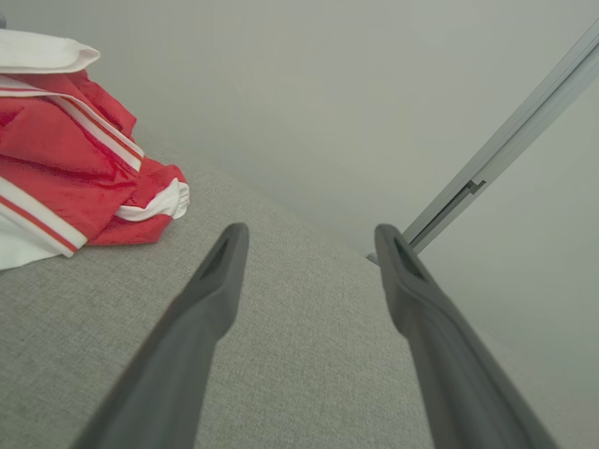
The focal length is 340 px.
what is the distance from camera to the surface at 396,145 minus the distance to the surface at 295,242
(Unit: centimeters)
The gap is 25.8 cm.
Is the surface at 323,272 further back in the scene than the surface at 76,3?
No
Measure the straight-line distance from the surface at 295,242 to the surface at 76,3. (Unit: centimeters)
Estimated: 67.3 cm.
